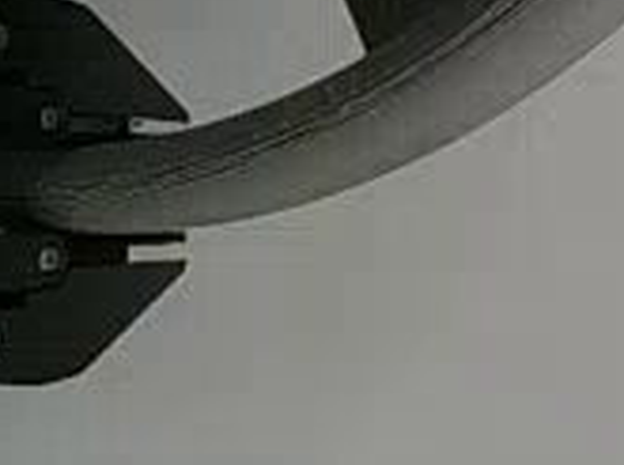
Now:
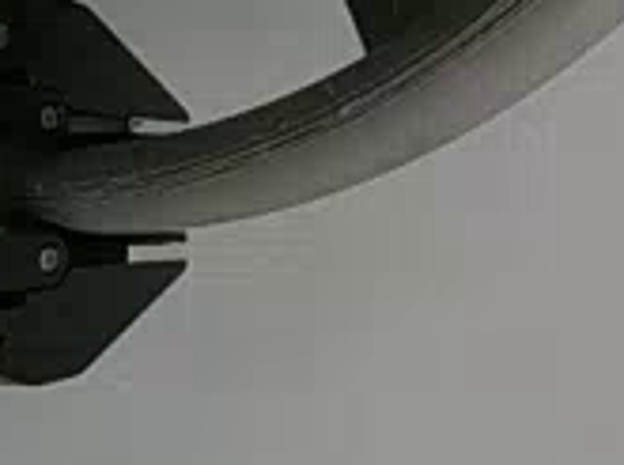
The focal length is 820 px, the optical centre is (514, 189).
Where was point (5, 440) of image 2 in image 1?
[180, 348]
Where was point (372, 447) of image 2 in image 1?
[468, 325]
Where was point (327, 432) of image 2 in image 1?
[430, 317]
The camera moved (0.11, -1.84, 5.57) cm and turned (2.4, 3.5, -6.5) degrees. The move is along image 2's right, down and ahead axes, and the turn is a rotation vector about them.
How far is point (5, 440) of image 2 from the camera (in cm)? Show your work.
In image 1: (180, 348)
Lens distortion: too large to triangulate
Estimated depth ≈ 24.7 cm
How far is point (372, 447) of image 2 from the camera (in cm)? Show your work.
In image 1: (468, 325)
Lens distortion: small
Corrected for the turn = (468, 325) rotated by (-2.4, -3.5, 6.5) degrees = (400, 352)
Disparity in y = 352 − 447 = -95 px
Pixels from centre = 352 − 189 = 163 px
Depth = (focal length × move down − pixels from centre × move ahead) ÷ disparity = (820 × (-1.84) − 163 × 5.57) ÷ (-95) = (-1508.8 − 907.91) ÷ (-95) = -2416.71 ÷ (-95) = 25.4 cm
